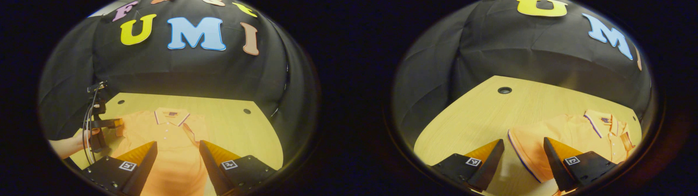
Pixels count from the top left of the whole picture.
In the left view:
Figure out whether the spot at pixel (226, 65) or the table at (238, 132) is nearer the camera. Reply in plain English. When the table at (238, 132) and the spot at pixel (226, 65) are compared by distance to the camera, the closer is the table at (238, 132).
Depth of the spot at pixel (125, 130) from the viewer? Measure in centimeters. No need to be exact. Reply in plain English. Along the camera's viewing axis, the spot at pixel (125, 130) is 35 cm out.
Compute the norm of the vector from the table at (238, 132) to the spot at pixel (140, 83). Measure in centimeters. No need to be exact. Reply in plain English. From the table at (238, 132) to the spot at pixel (140, 83) it is 70 cm.
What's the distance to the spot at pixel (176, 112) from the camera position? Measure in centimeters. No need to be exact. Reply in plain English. In camera coordinates, the spot at pixel (176, 112) has a depth of 46 cm.
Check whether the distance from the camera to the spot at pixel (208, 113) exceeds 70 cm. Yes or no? No.
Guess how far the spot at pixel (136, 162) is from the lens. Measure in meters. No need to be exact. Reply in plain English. The estimated depth of the spot at pixel (136, 162) from the camera is 0.07 m.
